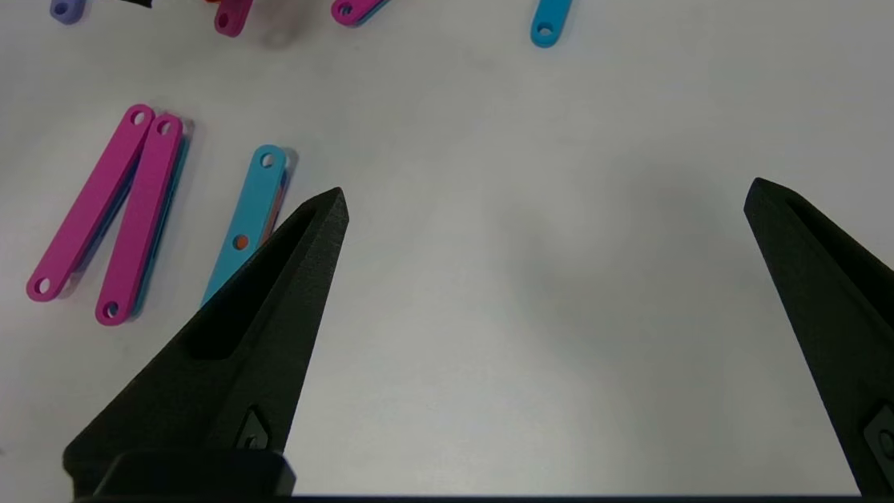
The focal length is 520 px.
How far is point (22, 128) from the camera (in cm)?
34.0
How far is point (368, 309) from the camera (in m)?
0.289
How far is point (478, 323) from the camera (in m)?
0.282
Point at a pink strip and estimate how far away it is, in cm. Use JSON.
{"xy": [66, 249], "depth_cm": 30.3}
